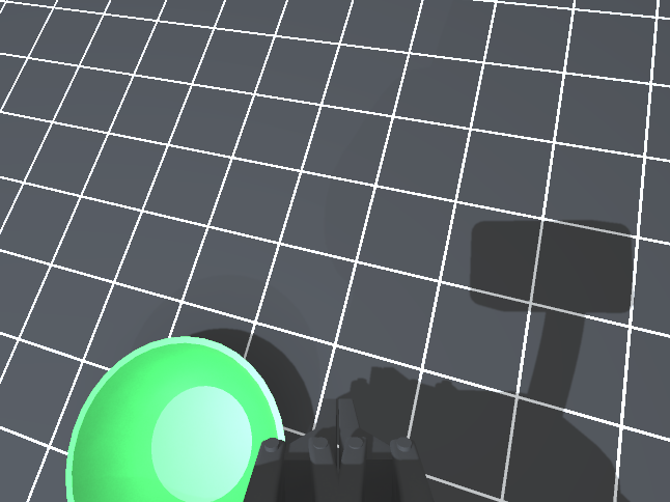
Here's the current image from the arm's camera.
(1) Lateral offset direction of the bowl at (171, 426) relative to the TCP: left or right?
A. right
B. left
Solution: B. left
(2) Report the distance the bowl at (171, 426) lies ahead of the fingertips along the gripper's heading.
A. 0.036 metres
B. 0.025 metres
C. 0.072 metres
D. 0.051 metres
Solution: D. 0.051 metres
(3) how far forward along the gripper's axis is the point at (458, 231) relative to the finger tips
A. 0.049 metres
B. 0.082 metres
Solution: B. 0.082 metres
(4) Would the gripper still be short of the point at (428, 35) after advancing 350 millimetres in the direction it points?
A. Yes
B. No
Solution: B. No
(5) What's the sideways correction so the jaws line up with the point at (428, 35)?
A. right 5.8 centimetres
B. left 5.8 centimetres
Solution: A. right 5.8 centimetres
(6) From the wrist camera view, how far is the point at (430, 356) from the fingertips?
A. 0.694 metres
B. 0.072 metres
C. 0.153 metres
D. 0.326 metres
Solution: B. 0.072 metres
